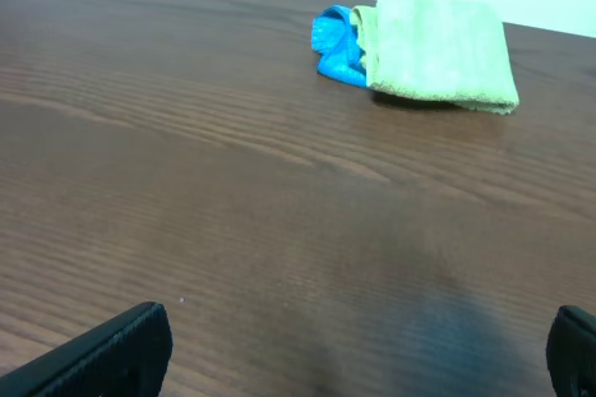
the blue cloth @ (x=337, y=47) horizontal side vs hand: Left.
the green cloth @ (x=442, y=50) in-plane TCP correction: Right: 7.9 centimeters, up: 1.0 centimeters.
fingers-to-blue cloth @ (x=337, y=47) vertical offset, tool frame: Up: 0.6 centimeters.
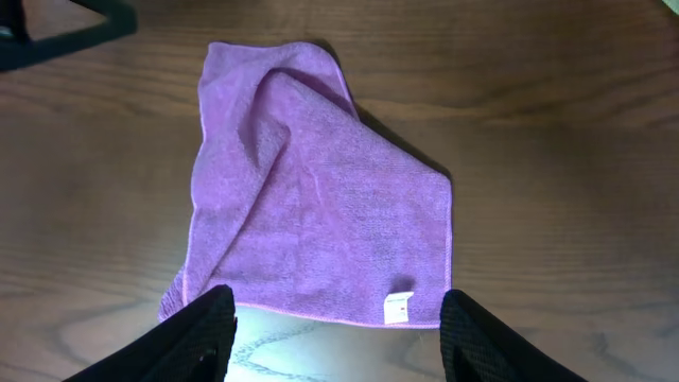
the tag @ (x=396, y=306) horizontal side vs hand: Right.
